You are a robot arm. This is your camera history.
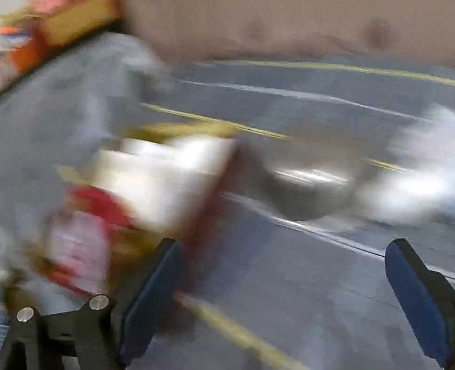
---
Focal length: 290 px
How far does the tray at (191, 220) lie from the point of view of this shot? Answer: It's roughly 227mm from the lens.
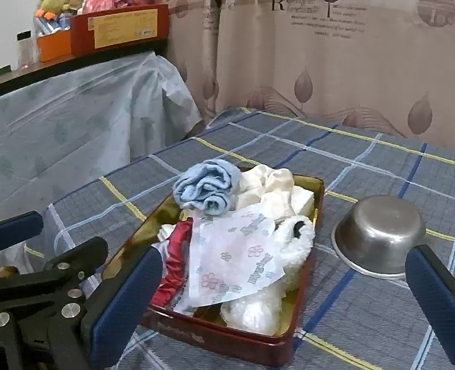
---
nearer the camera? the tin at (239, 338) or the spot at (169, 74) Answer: The tin at (239, 338).
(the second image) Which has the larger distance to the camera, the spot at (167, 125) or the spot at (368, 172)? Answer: The spot at (167, 125).
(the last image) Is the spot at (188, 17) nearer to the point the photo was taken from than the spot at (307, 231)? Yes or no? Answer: No.
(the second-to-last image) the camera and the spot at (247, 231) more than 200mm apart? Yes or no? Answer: Yes.
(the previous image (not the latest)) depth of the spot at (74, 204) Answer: That's 259mm.
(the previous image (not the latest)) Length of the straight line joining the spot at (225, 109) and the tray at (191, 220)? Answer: It's about 285mm.
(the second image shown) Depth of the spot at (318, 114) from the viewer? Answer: That's 661mm.
